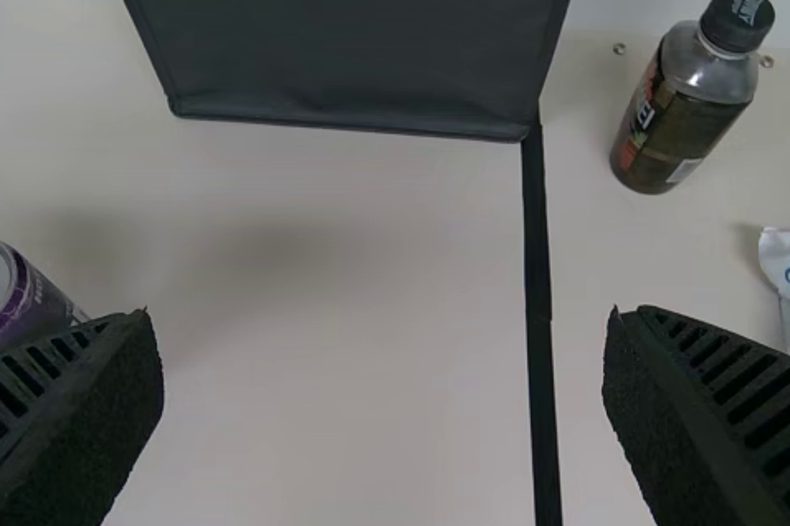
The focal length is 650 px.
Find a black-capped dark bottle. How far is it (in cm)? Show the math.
Position in the image: (698, 86)
Opposite edges: (648, 66), (739, 113)
Apparent span = √((739 − 648)² + (113 − 66)²) = 102 px
True span ≈ 6.8 cm
Depth = focal length × true span ÷ apparent span = 650 × 6.8 ÷ 102 = 43.3 cm
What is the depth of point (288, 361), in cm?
44.7
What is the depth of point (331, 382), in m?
0.443
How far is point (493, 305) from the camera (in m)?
0.476
